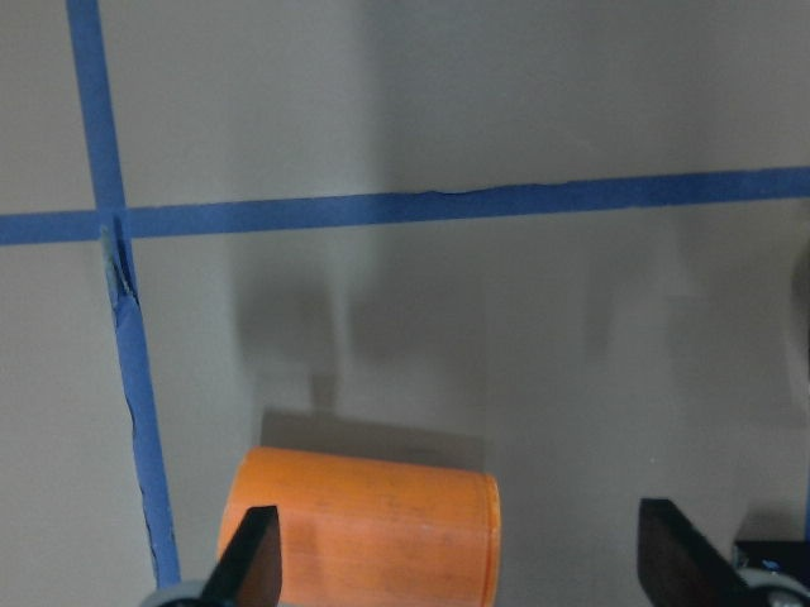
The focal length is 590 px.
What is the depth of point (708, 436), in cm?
20.6
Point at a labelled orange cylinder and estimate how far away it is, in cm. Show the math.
Position in the image: (381, 534)
Endpoints: (222, 519), (499, 552)
Span in the image = √((499 − 222)² + (552 − 519)²) = 279 px
Physical span ≈ 8.1 cm
Depth = focal length × physical span / span in the image = 590 × 8.1 / 279 = 17.1 cm
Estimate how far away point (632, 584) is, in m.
0.217
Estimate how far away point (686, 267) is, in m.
0.195
